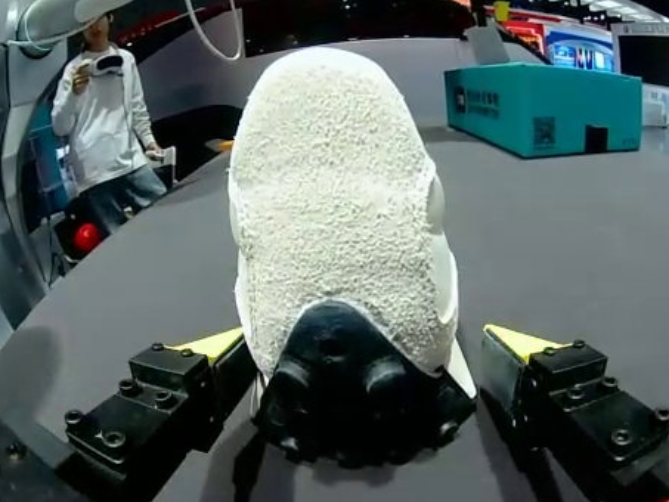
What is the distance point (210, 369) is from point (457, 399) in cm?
8.1

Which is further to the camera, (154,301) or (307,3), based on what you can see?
(307,3)

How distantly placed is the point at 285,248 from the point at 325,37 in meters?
2.683

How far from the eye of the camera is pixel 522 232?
8.47 inches

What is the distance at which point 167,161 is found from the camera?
2.064 meters

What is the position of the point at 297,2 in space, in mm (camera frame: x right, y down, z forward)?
(-369, -2010, 1965)

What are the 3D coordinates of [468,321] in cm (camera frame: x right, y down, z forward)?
(7.0, 3.8, 15.2)

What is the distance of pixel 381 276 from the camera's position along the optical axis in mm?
62

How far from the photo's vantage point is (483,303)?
160 mm

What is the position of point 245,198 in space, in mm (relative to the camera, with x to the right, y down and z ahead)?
(-19, -11, 63)

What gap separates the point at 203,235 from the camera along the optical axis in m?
0.318

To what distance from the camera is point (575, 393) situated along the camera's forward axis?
0.050m

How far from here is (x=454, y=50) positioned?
2092 millimetres

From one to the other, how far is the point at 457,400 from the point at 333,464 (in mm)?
52

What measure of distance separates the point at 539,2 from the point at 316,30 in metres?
5.419

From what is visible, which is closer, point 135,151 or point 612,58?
point 135,151

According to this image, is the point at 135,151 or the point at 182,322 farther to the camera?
the point at 135,151

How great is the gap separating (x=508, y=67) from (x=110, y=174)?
1503 mm

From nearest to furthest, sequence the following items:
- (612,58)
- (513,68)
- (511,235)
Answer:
(511,235) < (513,68) < (612,58)

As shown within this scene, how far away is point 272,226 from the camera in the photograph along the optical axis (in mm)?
62

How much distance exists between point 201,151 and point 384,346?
9.393 feet

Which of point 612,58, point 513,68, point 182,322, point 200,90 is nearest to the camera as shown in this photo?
point 182,322

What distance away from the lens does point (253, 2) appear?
195.1 centimetres
